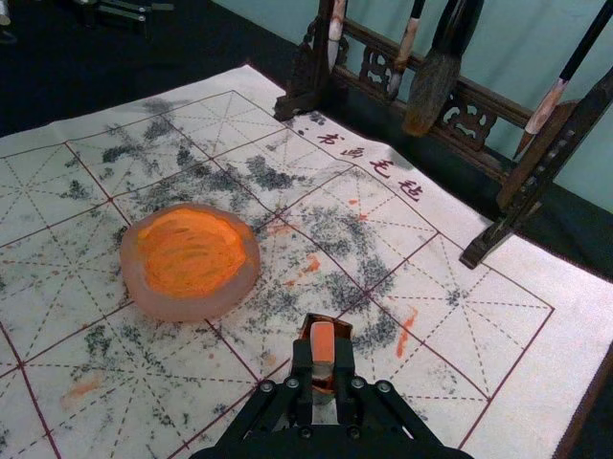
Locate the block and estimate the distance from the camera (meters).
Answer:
(322, 341), 0.151 meters

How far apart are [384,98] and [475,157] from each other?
104mm

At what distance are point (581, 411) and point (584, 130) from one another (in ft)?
0.572

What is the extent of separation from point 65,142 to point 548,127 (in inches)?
16.03

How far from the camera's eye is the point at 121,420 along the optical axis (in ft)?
0.666

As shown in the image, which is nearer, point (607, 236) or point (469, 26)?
point (469, 26)

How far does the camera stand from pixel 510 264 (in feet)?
0.992

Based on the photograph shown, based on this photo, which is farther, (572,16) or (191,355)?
(572,16)

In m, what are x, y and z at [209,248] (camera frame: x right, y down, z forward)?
(-0.068, 0.013, 0.271)

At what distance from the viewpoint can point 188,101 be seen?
430mm

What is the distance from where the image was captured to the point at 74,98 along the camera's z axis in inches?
16.13

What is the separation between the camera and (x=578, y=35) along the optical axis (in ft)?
1.077

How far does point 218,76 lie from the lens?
1.564ft

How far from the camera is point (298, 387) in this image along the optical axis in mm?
134

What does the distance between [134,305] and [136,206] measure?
9.6 cm

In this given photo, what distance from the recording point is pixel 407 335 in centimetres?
25.4

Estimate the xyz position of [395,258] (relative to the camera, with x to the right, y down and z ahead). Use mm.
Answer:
(71, 23, 296)

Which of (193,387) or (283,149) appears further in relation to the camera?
(283,149)
